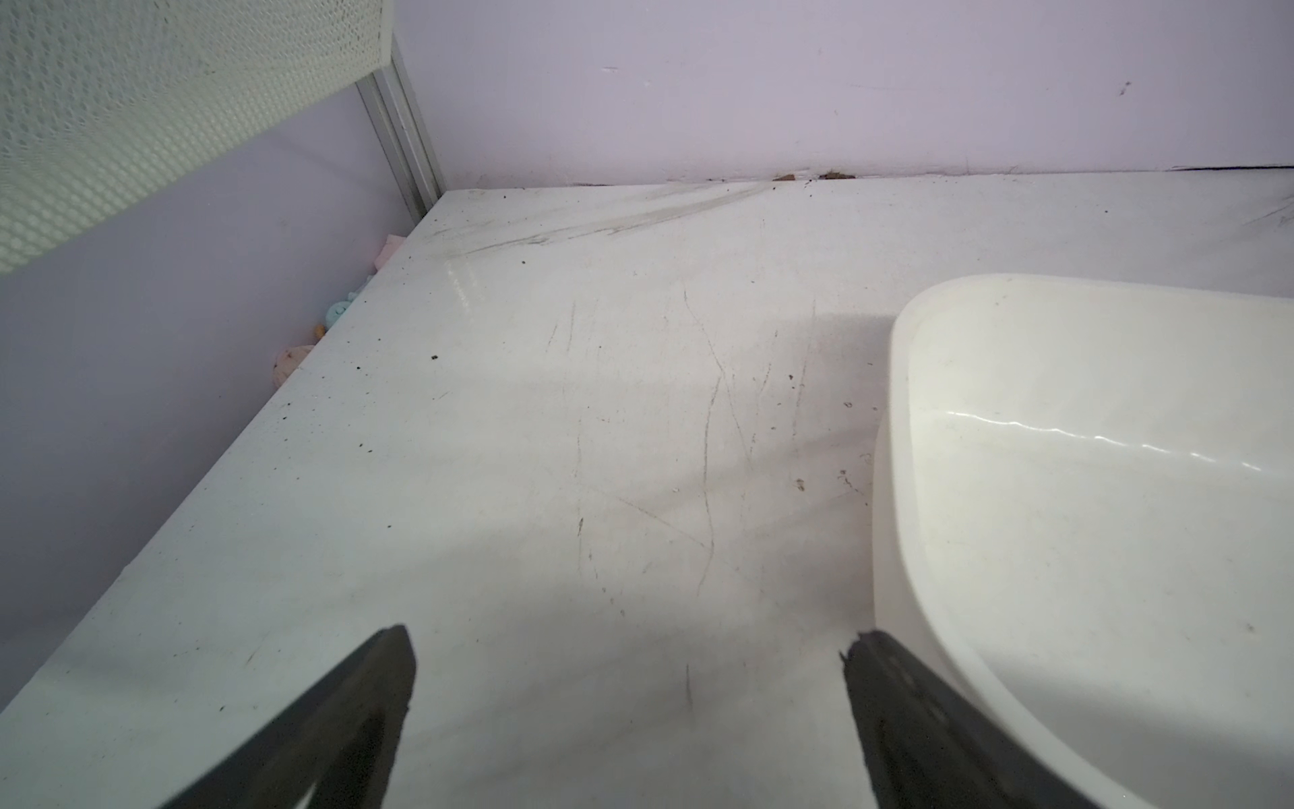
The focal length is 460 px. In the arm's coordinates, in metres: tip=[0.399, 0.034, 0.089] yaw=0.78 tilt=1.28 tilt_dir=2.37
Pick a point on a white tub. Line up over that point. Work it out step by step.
White tub: pixel (1085, 526)
Spot straight below the gripper: (658, 741)
Offset right in the image: about 0.169 m
Offset up in the image: about 0.060 m
Image right, in the arm's axes = (cos(yaw), sin(yaw)) = (cos(0.78), sin(0.78)) = (0.711, 0.703)
Image up, in the arm's axes = (-sin(yaw), cos(yaw)) = (-0.703, 0.711)
Move = offset right * image right + offset up * image up = 0.169 * (0.711, 0.703) + 0.060 * (-0.703, 0.711) = (0.078, 0.161) m
New position = tip + move = (0.399, 0.034) + (0.078, 0.161) = (0.477, 0.195) m
Distance to move = sqrt(0.078^2 + 0.161^2) = 0.179 m
Lined up already (within 0.02 m)? 0.179 >= 0.02, so no
